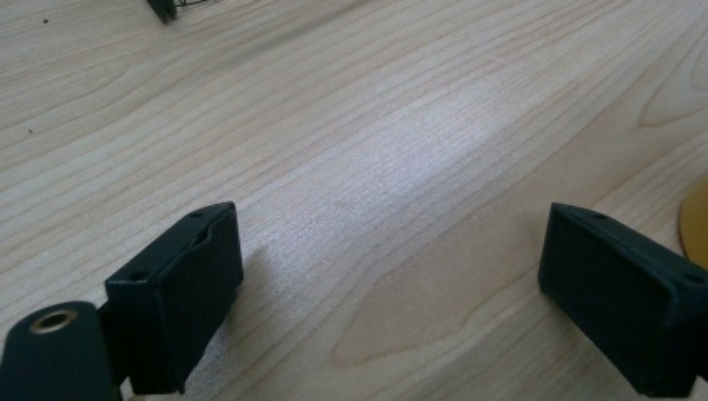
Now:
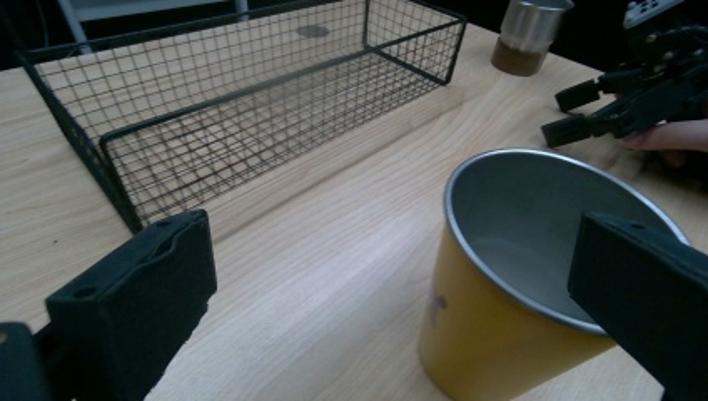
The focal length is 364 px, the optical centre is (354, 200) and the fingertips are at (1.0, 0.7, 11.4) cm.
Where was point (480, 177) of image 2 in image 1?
out of view
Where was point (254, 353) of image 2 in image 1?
[363, 216]
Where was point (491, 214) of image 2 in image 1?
out of view
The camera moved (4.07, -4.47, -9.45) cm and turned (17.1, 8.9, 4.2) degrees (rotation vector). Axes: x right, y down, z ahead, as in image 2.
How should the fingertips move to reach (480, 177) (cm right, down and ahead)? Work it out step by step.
In image 1: out of view, so can't triangulate
Estimated depth ≈ 16.1 cm
Right of the camera = (x − centre x) × depth ÷ focal length = (480 − 354) × 16.1 ÷ 364 = 5.6 cm
Down from the camera = (y − centre y) × depth ÷ focal length = (177 − 200) × 16.1 ÷ 364 = -1.0 cm
From the fingertips = (right, down, depth) − fingertips = (5.6, -1.0, 16.1) − (1.0, 0.7, 11.4) = (4.6, -1.7, 4.7) cm
Would closing now pinch that exact spot? no
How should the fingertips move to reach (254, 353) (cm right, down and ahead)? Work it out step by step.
In image 1: (363, 216)
Lens distortion: small
With the camera's turn undone = (363, 216) rotated by (-17.1, -8.9, -4.2) degrees = (310, 332)
Shift in x = 310 − 254 = 56 px
Pixels from centre = 310 − 354 = -44 px
Depth = (focal length × move right − pixels from centre × move ahead) ÷ shift = (364 × 4.07 − (-44) × (-9.45)) ÷ 56 = (1481.48 − 415.8) ÷ 56 = 1065.68 ÷ 56 = 19.0 cm
Right of the camera = (x − centre x) × depth ÷ focal length = (254 − 354) × 19.0 ÷ 364 = -5.2 cm
Down from the camera = (y − centre y) × depth ÷ focal length = (353 − 200) × 19.0 ÷ 364 = 8.0 cm
From the fingertips = (right, down, depth) − fingertips = (-5.2, 8.0, 19.0) − (1.0, 0.7, 11.4) = (-6.2, 7.3, 7.6) cm
Would closing now pinch that exact spot? no
